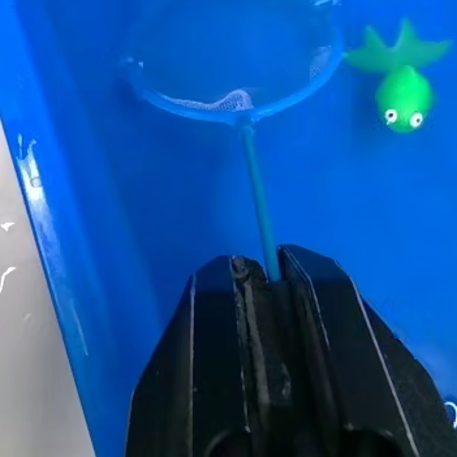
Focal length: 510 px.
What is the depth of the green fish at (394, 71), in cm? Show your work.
Physical size ≈ 3.0 cm
Edges: (350, 50), (433, 91)
Size in the image = √((433 - 350)² + (91 - 50)²) = 93 px
Depth = focal length · physical size / size in the image = 510 · 3.0 / 93 = 16.5 cm
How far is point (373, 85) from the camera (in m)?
0.16
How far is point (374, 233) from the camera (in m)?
0.15
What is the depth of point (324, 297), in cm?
7.1
